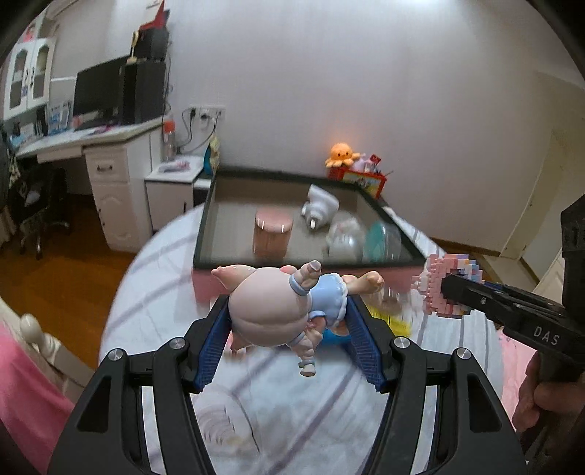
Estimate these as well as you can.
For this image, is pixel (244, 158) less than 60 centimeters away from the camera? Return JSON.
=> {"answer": false}
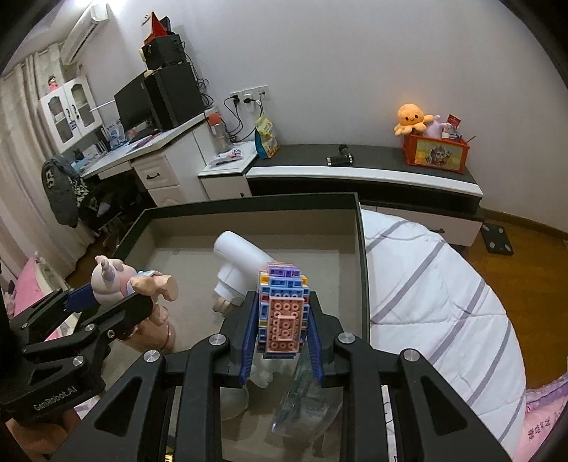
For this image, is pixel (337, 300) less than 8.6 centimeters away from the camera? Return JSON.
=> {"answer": false}
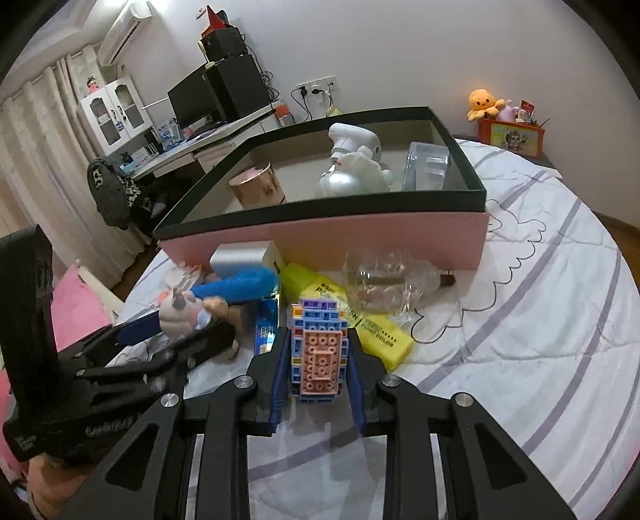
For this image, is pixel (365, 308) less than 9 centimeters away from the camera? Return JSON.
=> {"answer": false}
